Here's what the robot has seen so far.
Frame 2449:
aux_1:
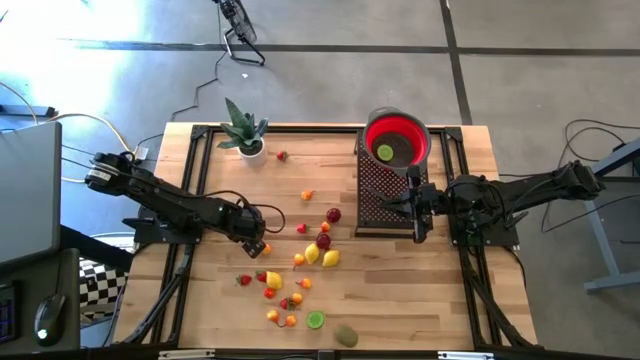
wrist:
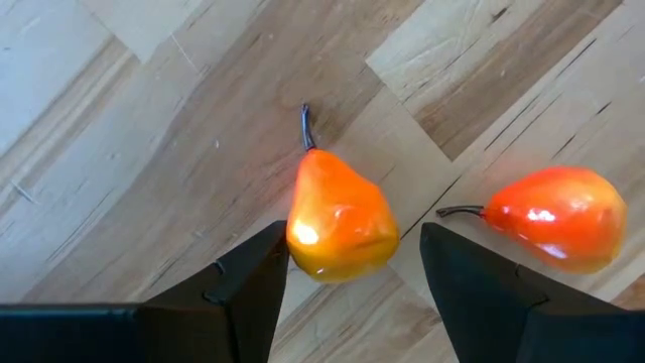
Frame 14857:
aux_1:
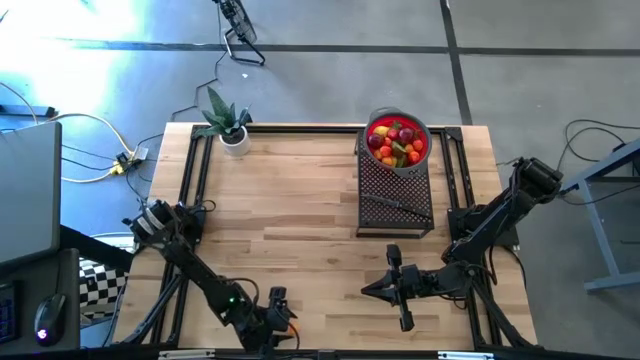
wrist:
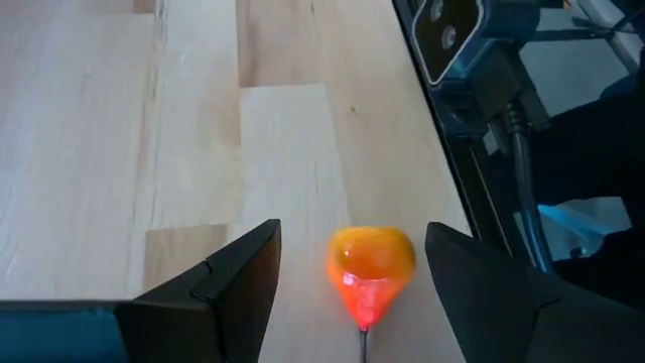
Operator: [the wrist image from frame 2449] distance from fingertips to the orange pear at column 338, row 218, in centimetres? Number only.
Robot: 3.0
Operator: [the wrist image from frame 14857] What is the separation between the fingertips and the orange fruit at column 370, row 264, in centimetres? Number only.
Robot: 0.9
